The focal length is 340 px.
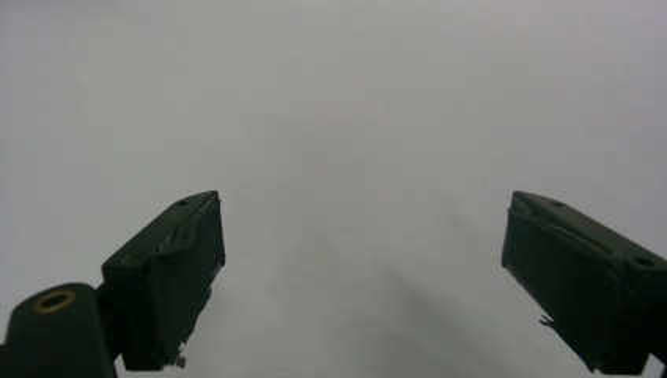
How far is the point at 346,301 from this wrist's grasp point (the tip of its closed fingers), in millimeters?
35

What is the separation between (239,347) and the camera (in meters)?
0.111

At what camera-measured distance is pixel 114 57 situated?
176 millimetres

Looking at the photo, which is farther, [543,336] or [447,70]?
[447,70]

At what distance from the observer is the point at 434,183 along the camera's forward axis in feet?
0.501

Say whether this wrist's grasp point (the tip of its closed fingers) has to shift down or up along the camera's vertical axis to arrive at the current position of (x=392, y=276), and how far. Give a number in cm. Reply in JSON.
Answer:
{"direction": "down", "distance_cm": 2.6}

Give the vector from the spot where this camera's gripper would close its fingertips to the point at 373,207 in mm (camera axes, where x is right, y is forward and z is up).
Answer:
(8, 31, -1)

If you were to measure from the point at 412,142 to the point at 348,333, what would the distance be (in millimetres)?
92

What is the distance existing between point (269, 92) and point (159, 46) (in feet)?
0.225

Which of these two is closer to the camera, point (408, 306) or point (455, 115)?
point (408, 306)

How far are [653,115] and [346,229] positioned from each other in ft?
0.643

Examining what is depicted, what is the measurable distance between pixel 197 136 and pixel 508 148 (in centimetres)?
14.9

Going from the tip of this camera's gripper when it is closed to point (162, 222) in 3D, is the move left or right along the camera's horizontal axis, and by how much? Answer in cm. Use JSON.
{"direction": "left", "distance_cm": 4.7}

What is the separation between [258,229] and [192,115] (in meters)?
0.067

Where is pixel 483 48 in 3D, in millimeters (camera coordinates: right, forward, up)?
(94, 212, 88)

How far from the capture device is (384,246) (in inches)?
5.29

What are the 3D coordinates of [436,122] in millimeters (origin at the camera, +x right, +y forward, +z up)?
(52, 173, 34)

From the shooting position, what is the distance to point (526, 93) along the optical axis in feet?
0.631

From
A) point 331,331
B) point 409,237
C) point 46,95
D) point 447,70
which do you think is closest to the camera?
point 331,331

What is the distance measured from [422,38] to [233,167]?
5.64 inches

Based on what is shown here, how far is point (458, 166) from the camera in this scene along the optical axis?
0.523 ft

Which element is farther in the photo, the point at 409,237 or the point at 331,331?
the point at 409,237

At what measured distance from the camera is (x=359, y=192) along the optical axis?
0.146 m

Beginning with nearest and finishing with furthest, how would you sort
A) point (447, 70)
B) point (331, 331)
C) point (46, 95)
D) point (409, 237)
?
point (331, 331)
point (409, 237)
point (46, 95)
point (447, 70)

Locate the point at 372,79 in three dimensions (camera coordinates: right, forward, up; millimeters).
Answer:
(21, 185, 59)

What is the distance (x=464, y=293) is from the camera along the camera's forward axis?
12.7 cm

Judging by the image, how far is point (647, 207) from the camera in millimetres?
158
